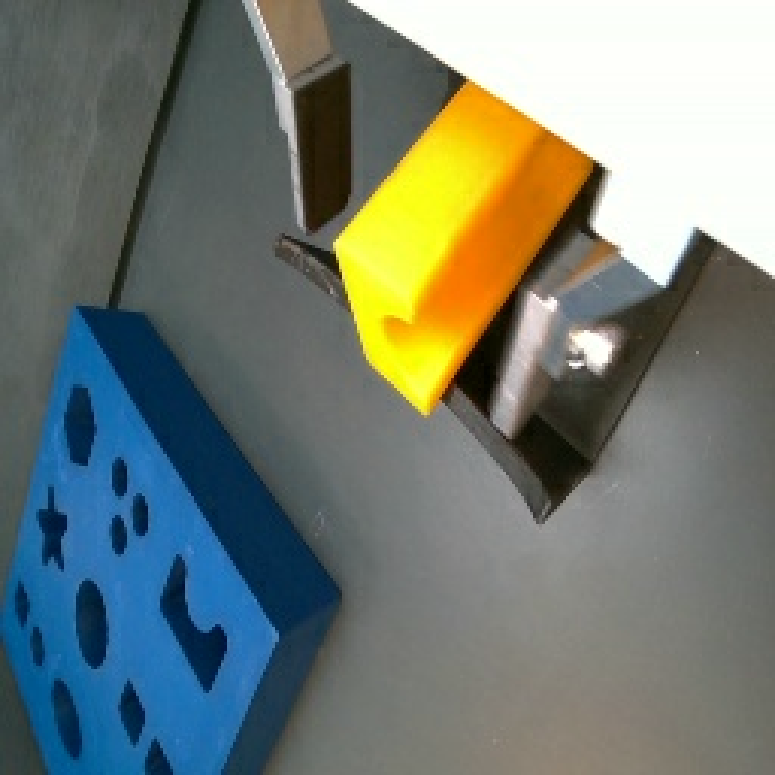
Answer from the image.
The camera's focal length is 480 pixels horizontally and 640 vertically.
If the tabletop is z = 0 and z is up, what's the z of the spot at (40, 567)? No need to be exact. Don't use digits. Two inches
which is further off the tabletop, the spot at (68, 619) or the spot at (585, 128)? The spot at (585, 128)
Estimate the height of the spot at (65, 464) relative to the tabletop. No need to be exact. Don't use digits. Two inches
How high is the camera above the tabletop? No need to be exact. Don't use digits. Eight inches
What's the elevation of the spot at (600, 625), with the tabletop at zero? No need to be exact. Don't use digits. Zero inches
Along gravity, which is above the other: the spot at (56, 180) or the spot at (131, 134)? The spot at (56, 180)
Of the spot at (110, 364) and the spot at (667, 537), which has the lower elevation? The spot at (667, 537)
